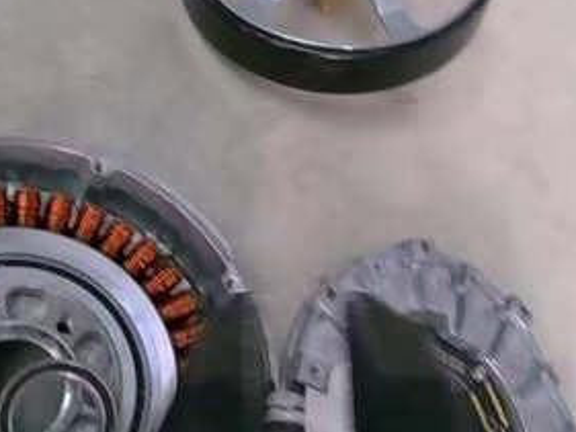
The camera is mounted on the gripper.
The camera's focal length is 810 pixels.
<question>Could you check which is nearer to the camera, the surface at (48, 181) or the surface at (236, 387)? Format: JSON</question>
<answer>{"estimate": "surface at (236, 387)"}</answer>
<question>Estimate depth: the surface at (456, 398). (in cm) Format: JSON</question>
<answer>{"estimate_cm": 7.9}</answer>
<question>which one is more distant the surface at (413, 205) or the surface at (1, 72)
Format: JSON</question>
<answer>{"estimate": "surface at (413, 205)"}</answer>
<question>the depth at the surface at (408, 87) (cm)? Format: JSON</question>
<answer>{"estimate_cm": 21.7}</answer>
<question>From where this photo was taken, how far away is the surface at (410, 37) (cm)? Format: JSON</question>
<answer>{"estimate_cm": 18.7}</answer>
